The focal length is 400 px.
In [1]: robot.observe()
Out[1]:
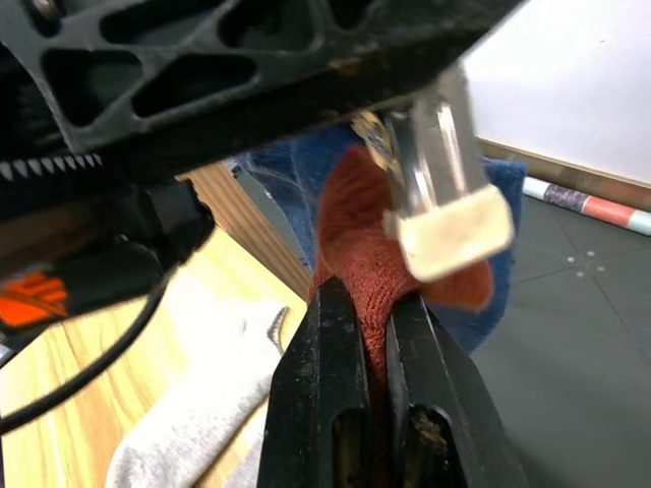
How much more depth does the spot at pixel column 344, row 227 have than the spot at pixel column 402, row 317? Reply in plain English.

The gap is 2.3 centimeters.

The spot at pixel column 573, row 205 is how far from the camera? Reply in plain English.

I'd say 96.8 centimeters.

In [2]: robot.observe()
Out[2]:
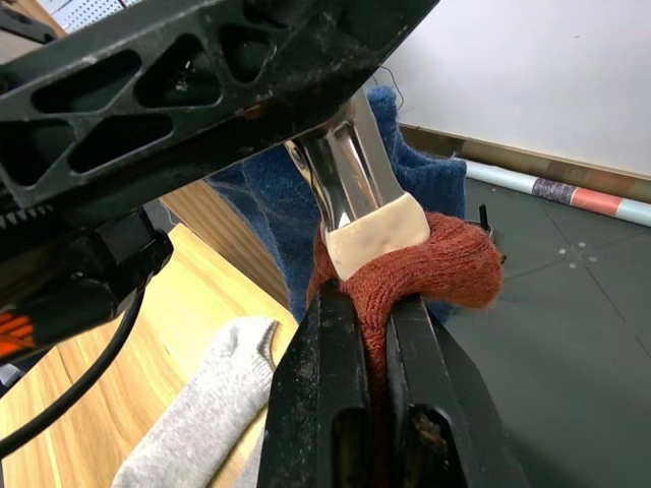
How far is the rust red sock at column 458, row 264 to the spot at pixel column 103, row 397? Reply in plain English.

Just about 42.9 centimeters.

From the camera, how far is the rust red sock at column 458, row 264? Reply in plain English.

Roughly 8.2 centimeters from the viewpoint.

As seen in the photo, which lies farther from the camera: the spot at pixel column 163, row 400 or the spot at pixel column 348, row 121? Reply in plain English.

I'd go with the spot at pixel column 163, row 400.

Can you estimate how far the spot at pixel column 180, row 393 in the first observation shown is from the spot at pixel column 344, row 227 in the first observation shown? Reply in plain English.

The distance is about 29.7 centimeters.

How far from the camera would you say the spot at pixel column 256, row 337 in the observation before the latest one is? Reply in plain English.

33.1 centimeters or so.

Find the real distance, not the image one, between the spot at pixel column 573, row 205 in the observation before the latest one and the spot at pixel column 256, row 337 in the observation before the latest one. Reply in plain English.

Straight line: 93.9 centimeters.

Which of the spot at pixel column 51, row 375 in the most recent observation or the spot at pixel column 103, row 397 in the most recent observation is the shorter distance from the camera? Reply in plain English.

The spot at pixel column 103, row 397 in the most recent observation sits closer.

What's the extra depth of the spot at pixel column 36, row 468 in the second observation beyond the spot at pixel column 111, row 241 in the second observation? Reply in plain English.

The spot at pixel column 36, row 468 in the second observation is 27.4 centimeters farther back.

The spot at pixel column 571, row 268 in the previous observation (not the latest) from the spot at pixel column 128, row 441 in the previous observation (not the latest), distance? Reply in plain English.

Close to 95.1 centimeters.

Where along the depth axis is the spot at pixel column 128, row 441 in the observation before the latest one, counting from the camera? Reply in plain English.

It's 31.1 centimeters away.

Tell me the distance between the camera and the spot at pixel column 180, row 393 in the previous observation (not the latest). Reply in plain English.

Somewhere near 32.8 centimeters.

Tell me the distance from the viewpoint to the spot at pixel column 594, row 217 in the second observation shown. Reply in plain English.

I'd say 94.1 centimeters.

